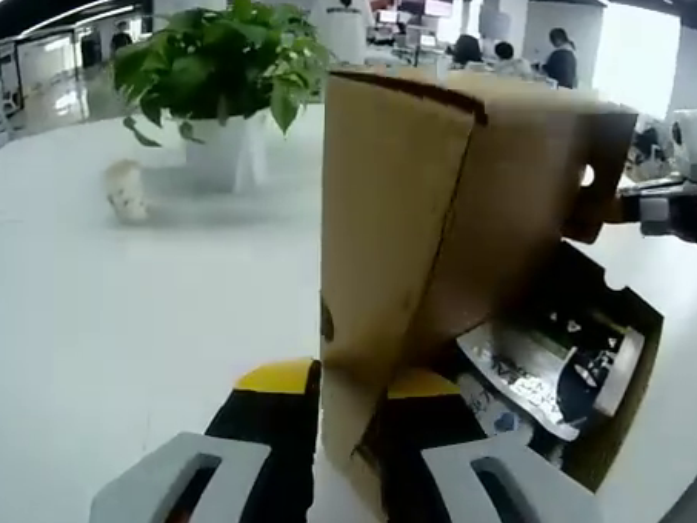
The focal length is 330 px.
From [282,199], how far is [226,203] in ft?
0.284

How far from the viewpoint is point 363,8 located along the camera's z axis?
82.94 inches

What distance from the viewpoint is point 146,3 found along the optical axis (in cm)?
330.4

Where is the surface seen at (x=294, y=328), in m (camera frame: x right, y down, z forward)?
(-0.051, 0.065, 0.306)

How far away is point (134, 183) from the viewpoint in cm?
38.7

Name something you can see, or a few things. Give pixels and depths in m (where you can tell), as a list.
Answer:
- potted green plant (225, 60): 0.343 m
- open box (617, 376)
- small cup (125, 188): 0.374 m
- brown cardboard shoe box lid (448, 206)
- white table (63, 329)

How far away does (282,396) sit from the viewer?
0.089 m

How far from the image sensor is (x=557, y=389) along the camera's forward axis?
18.7cm

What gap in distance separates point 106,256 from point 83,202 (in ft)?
0.684

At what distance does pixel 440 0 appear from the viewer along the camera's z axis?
2536 mm

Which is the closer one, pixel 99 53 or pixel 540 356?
pixel 540 356

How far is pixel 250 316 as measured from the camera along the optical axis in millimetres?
313

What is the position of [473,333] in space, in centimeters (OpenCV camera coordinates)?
(9.5, 5.7, 23.4)

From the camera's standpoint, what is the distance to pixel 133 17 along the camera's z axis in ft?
11.046

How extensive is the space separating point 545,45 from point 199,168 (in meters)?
6.650

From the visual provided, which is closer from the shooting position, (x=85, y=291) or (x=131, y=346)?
(x=131, y=346)

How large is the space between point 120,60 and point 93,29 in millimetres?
6231

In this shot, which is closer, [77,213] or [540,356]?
[540,356]
